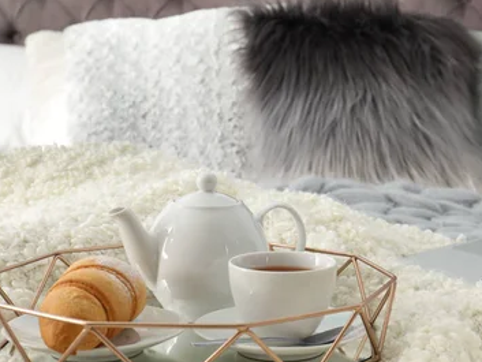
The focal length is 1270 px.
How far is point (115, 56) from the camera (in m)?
2.152
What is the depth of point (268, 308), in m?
1.095
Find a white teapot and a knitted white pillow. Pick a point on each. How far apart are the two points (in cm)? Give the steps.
White teapot: pixel (195, 246), depth: about 116.3 cm
Knitted white pillow: pixel (149, 88), depth: about 212.4 cm
Offset in the image plane: about 32.6 cm
Depth offset = 212.4 - 116.3 = 96.1 cm
Distance = sqrt(offset in the image plane^2 + depth offset^2) = sqrt(32.6^2 + 96.1^2) = 101.5 cm
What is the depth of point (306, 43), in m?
2.065
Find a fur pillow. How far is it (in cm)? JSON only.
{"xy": [363, 94], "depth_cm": 200.4}
